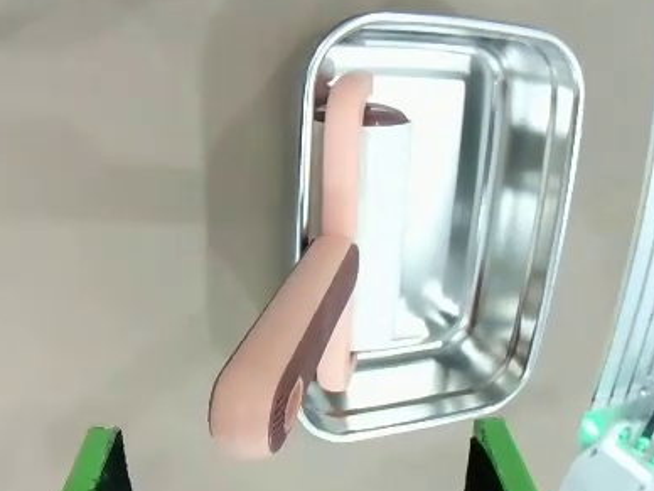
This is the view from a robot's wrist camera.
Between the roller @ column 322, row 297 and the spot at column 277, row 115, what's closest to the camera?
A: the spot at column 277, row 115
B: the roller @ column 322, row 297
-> B
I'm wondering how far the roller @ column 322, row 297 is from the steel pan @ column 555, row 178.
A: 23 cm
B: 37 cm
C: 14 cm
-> C
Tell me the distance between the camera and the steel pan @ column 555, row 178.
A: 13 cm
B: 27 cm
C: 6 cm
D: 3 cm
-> B
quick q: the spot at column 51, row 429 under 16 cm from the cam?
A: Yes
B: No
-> B
